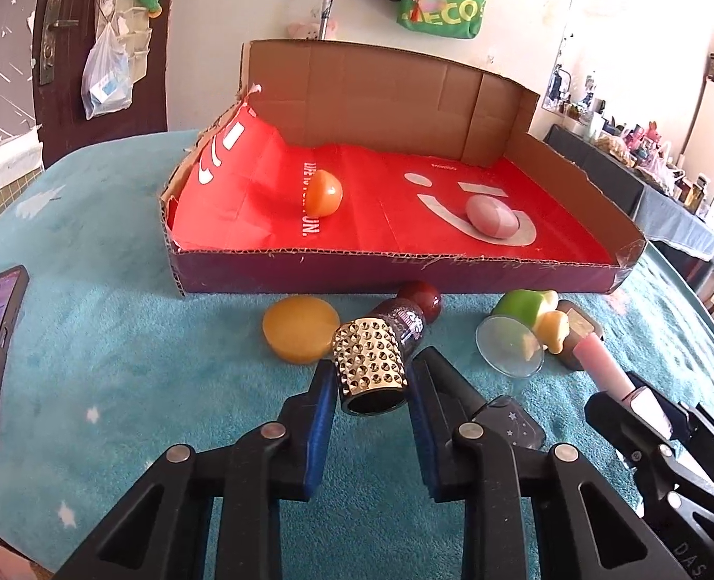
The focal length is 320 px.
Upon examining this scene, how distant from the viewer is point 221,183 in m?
0.22

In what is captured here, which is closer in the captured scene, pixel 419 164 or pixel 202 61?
pixel 419 164

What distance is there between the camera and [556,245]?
27.7 cm

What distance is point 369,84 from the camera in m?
0.32

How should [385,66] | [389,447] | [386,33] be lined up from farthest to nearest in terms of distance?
[386,33]
[385,66]
[389,447]

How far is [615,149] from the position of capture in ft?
3.29

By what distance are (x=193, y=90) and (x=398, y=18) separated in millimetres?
907

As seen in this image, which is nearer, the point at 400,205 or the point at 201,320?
the point at 201,320

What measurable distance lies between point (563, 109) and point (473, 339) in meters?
1.65

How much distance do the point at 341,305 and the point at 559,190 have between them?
28.9 centimetres

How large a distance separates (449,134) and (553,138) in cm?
128.8

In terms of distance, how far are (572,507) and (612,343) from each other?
0.21m

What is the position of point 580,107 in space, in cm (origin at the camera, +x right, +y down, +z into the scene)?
(109.6, -90.6, 109.2)

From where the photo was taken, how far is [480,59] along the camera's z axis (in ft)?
3.39

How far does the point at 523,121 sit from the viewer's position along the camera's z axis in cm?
34.2

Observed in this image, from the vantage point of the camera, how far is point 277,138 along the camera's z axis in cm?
33.7

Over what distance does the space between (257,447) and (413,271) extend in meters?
0.13

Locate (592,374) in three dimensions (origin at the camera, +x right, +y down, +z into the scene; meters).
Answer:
(0.120, 0.044, 0.127)

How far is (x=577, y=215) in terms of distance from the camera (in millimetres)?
273

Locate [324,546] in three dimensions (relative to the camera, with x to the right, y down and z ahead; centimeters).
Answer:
(-1.3, 9.7, 9.1)

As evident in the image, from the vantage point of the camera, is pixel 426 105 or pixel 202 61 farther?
pixel 202 61

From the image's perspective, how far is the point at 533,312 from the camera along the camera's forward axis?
0.510 feet

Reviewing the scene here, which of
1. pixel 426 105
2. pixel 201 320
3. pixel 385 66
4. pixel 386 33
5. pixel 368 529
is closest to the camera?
pixel 368 529
